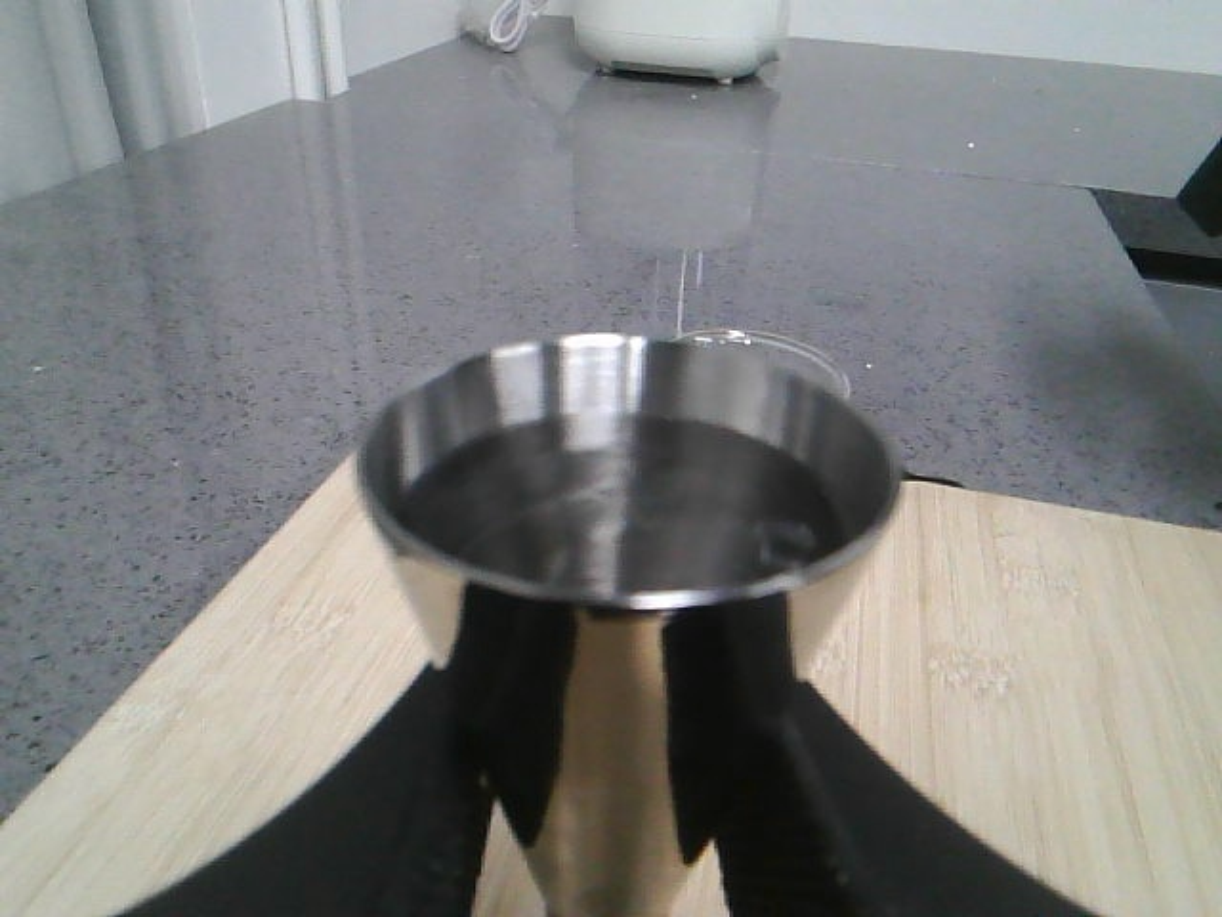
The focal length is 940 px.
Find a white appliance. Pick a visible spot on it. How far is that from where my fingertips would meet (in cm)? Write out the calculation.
Where the fingertips would meet: pixel (608, 687), depth: about 11.6 cm
White appliance: pixel (682, 35), depth: about 90.3 cm
Forward = object depth - fingertip depth = 90.3 - 11.6 = 78.7 cm
Right of the fingertips: about 6.8 cm
Down from the fingertips: about -40.0 cm
Straight-line distance = sqrt(forward^2 + right^2 + down^2) = sqrt(78.7^2 + 6.8^2 + (-40.0)^2) = 88.5 cm
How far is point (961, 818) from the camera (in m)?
0.196
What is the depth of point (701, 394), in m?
0.102
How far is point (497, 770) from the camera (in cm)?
8.8
